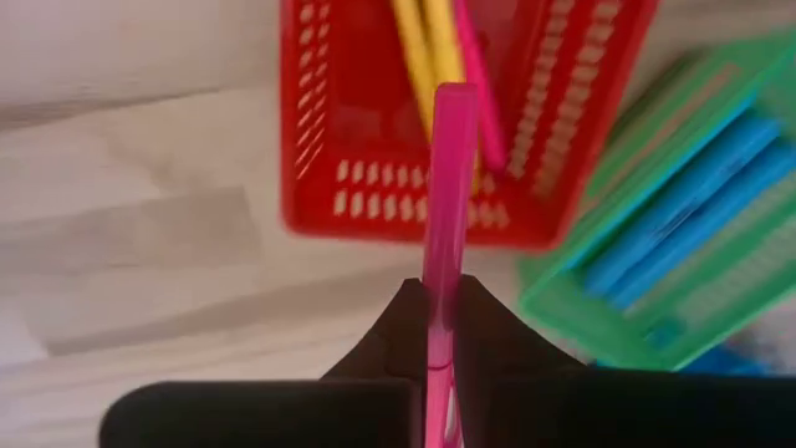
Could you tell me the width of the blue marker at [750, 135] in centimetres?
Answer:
1.9 centimetres
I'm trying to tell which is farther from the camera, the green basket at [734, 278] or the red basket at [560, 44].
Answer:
the green basket
